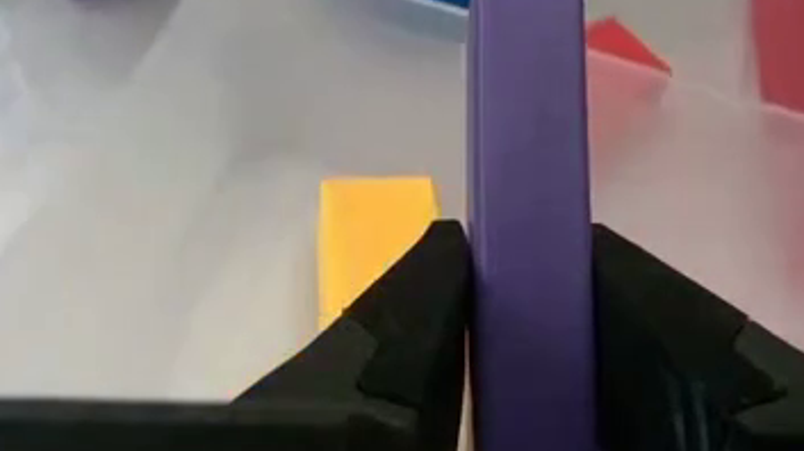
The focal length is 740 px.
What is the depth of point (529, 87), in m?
0.090
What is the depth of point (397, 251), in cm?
17.7
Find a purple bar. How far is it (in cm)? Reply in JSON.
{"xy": [527, 149], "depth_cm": 8.9}
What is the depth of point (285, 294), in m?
0.202
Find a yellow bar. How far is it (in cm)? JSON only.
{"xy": [374, 238], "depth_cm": 17.8}
